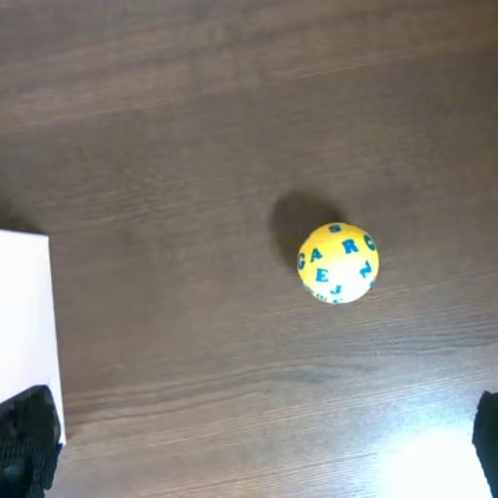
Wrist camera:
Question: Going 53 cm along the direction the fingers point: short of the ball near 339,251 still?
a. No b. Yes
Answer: a

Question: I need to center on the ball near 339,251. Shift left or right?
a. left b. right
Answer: b

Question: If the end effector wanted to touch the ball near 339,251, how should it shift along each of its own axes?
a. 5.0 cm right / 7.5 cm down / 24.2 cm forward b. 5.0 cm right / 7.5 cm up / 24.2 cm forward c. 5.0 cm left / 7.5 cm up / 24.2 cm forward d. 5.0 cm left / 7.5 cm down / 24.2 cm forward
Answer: a

